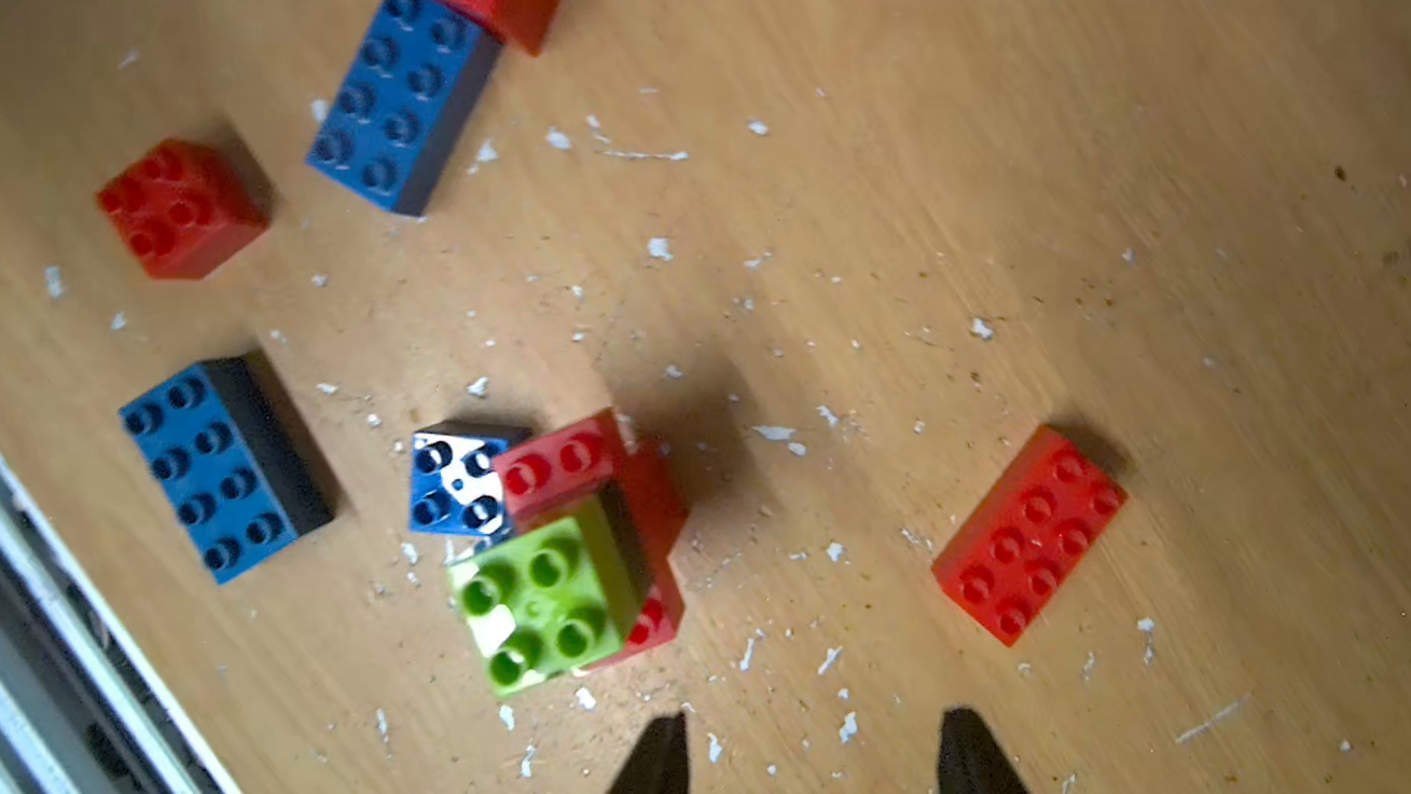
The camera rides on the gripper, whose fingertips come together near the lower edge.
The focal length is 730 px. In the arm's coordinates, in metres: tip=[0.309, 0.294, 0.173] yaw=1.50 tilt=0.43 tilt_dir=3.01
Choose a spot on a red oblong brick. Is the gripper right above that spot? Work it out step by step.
Red oblong brick: at (1029, 535)
Going straight down, the gripper lands at: (785, 480)
Offset right in the image ≈ 0.081 m
Offset up in the image ≈ -0.013 m
Image right, in the arm's axes = (cos(yaw), sin(yaw)) = (cos(1.50), sin(1.50)) = (0.071, 0.997)
Image up, in the arm's axes = (-sin(yaw), cos(yaw)) = (-0.997, 0.071)
Move = offset right × image right + offset up × image up = 0.081 × (0.071, 0.997) + (-0.013) × (-0.997, 0.071) = (0.019, 0.080) m
Goal = tip + move = (0.309, 0.294) + (0.019, 0.080) = (0.328, 0.374) m
Length of the move = √(0.019² + 0.080²) = 0.082 m
Lined up (within 0.02 m)? 0.082 ≥ 0.02, so no
